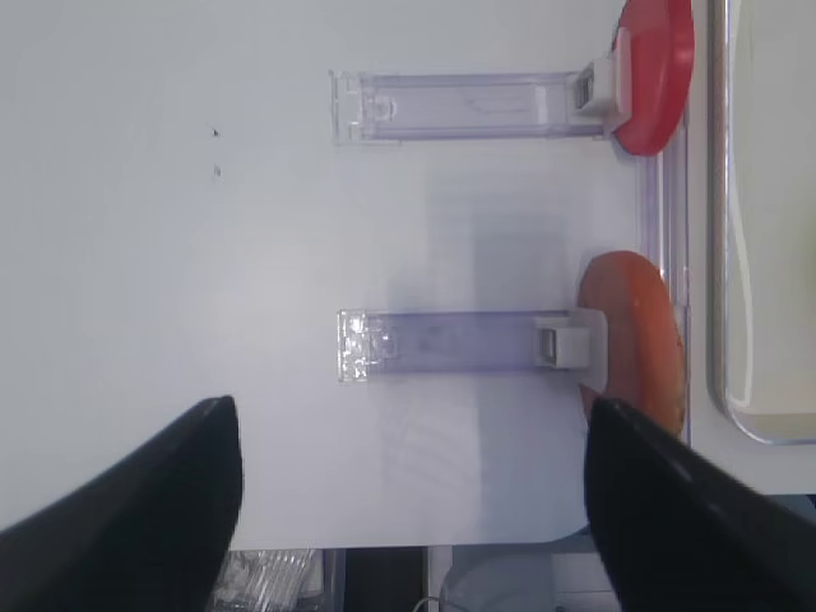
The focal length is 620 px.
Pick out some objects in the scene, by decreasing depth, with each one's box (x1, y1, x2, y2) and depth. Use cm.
1. white plastic tray: [713, 0, 816, 444], 34.8 cm
2. clear plastic rail: [338, 311, 567, 381], 34.2 cm
3. clear plastic rail: [332, 73, 604, 144], 33.8 cm
4. red disc: [615, 0, 695, 156], 26.8 cm
5. orange disc: [578, 251, 686, 435], 24.8 cm

